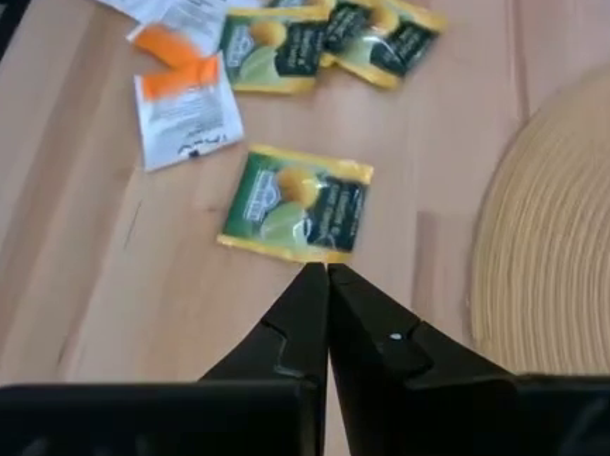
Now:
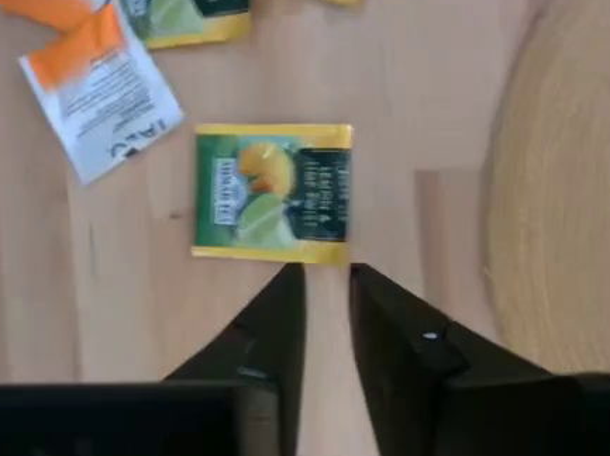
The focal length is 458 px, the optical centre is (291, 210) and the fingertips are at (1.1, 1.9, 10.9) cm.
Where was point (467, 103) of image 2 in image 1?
[467, 170]
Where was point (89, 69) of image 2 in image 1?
[183, 92]
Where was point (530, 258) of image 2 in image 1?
[505, 295]
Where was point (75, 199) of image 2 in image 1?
[135, 180]
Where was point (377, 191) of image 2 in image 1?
[385, 221]
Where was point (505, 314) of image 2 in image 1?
[479, 339]
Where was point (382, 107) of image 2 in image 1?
[401, 161]
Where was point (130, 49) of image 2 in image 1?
[219, 86]
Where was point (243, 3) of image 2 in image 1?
[311, 71]
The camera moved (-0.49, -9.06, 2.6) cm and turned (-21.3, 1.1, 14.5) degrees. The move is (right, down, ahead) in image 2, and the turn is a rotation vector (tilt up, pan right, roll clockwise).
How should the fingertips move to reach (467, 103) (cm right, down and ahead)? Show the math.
Same point in image 1: (467, 170)
Lens distortion: small
Corrected for the turn = (467, 170) rotated by (21.3, -1.1, -14.5) degrees = (438, -63)
Parallax in y = -63 − 103 = -166 px
Pixels from centre = -63 − 210 = -273 px
Depth = (focal length × move down − pixels from centre × move ahead) ÷ parallax = (458 × (-9.06) − (-273) × 2.6) ÷ (-166) = (-4149.48 − (-709.8)) ÷ (-166) = -3439.68 ÷ (-166) = 20.7 cm
Right of the camera = (x − centre x) × depth ÷ focal length = (467 − 291) × 20.7 ÷ 458 = 8.0 cm
Down from the camera = (y − centre y) × depth ÷ focal length = (103 − 210) × 20.7 ÷ 458 = -4.8 cm
Offset = (right, down, depth) − fingertips = (8.0, -4.8, 20.7) − (1.1, 1.9, 10.9) = (6.9, -6.7, 9.8) cm
If I closed now, would that point be between the fingertips? no
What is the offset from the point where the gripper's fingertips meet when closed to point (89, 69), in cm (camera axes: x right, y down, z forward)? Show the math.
Same point in image 1: (183, 92)
Lens distortion: small
Corrected for the turn = (183, 92) rotated by (21.3, -1.1, -14.5) degrees = (98, -77)
Parallax in y = -77 − 69 = -146 px
Pixels from centre = -77 − 210 = -287 px
Depth = (focal length × move down − pixels from centre × move ahead) ÷ parallax = (458 × (-9.06) − (-287) × 2.6) ÷ (-146) = (-4149.48 − (-746.2)) ÷ (-146) = -3403.28 ÷ (-146) = 23.3 cm
Right of the camera = (x − centre x) × depth ÷ focal length = (89 − 291) × 23.3 ÷ 458 = -10.3 cm
Down from the camera = (y − centre y) × depth ÷ focal length = (69 − 210) × 23.3 ÷ 458 = -7.2 cm
Offset = (right, down, depth) − fingertips = (-10.3, -7.2, 23.3) − (1.1, 1.9, 10.9) = (-11.4, -9.1, 12.4) cm
If I closed now, would that point be between the fingertips? no
